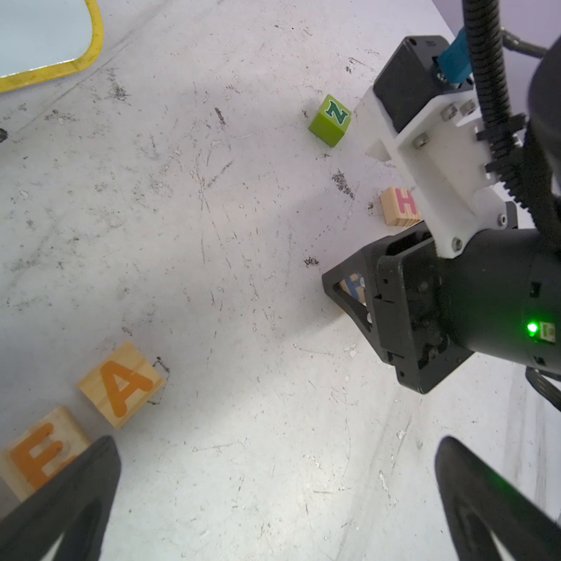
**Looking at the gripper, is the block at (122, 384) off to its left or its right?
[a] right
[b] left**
[b]

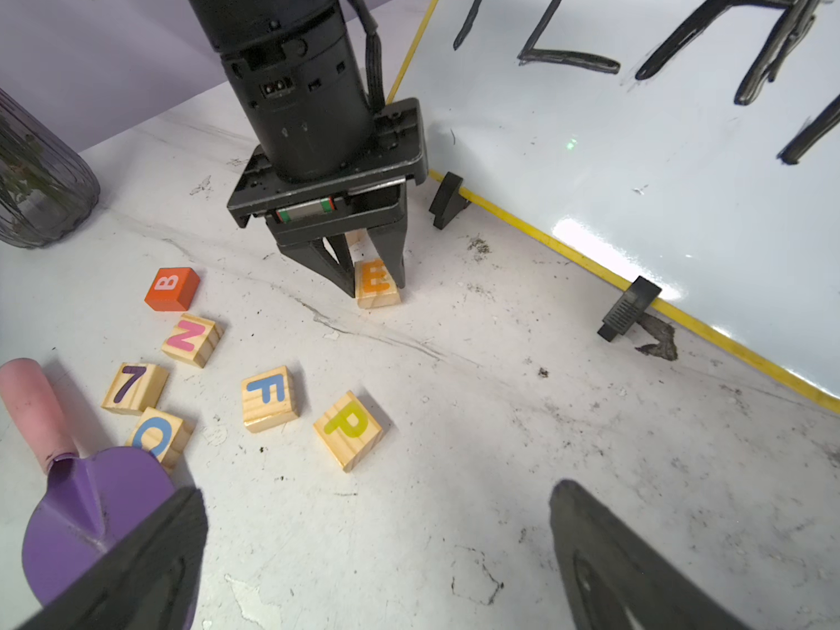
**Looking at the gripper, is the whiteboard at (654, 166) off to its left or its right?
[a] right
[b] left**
[a]

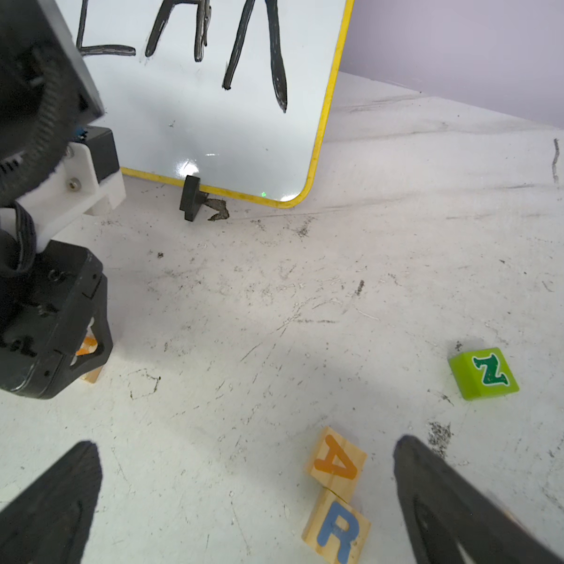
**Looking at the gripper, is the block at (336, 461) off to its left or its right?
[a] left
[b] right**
[b]

